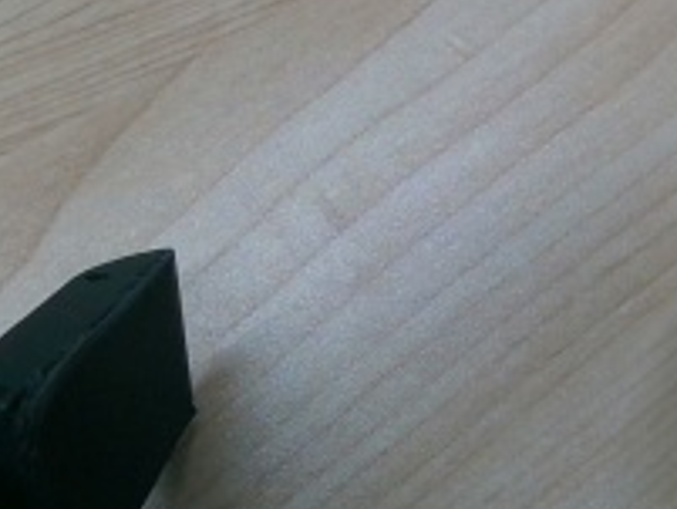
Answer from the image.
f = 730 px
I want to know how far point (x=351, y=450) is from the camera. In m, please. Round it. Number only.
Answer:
0.10
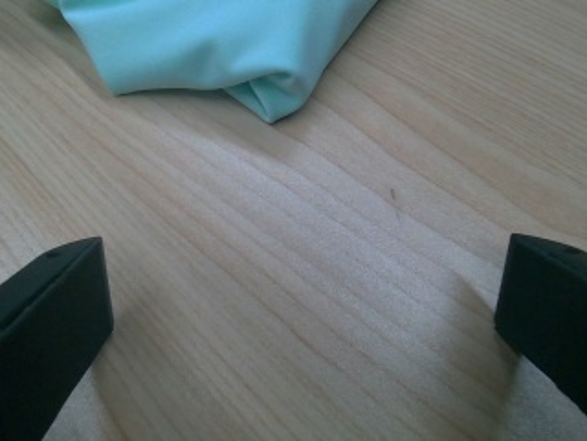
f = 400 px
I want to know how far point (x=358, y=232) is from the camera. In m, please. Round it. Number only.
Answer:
0.11
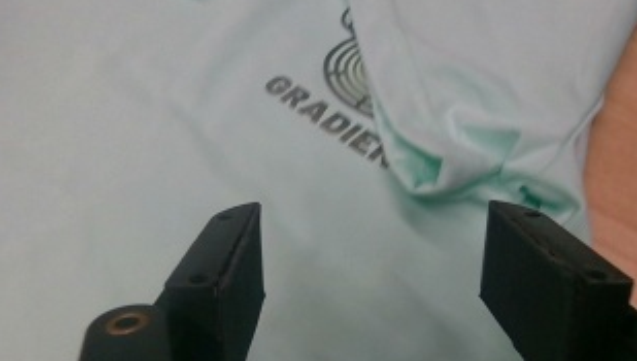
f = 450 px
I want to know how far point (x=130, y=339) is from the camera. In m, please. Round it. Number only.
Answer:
0.06
